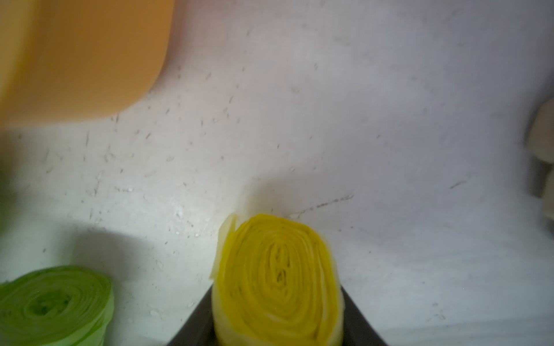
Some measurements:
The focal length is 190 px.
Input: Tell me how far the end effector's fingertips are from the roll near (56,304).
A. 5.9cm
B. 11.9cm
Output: B.
